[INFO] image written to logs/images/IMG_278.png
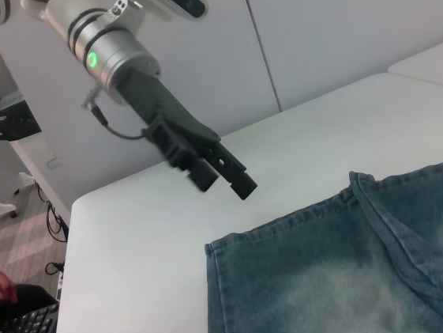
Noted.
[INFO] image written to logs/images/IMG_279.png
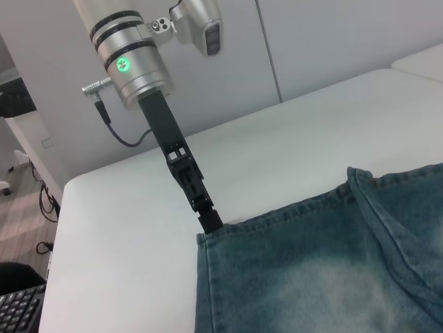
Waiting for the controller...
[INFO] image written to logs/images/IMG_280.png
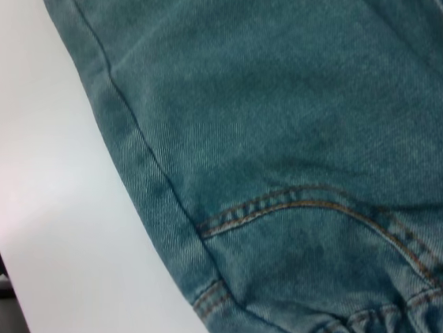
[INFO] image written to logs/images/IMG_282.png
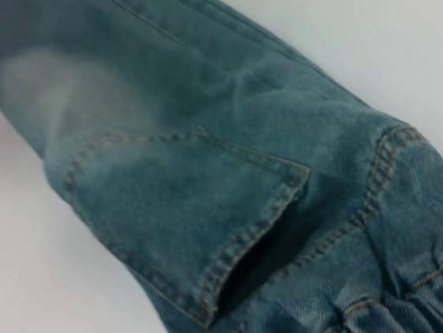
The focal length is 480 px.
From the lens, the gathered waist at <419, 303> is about 22.2cm away.
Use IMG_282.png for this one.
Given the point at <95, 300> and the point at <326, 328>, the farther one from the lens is the point at <95, 300>.
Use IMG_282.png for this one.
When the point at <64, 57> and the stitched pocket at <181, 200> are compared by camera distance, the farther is the point at <64, 57>.
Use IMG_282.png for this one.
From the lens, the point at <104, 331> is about 29.0cm away.
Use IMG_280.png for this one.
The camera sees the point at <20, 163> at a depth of 28.7cm.
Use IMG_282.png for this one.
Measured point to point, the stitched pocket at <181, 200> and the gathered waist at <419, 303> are 13.0cm apart.
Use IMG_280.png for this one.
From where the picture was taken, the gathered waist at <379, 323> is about 19.3cm away.
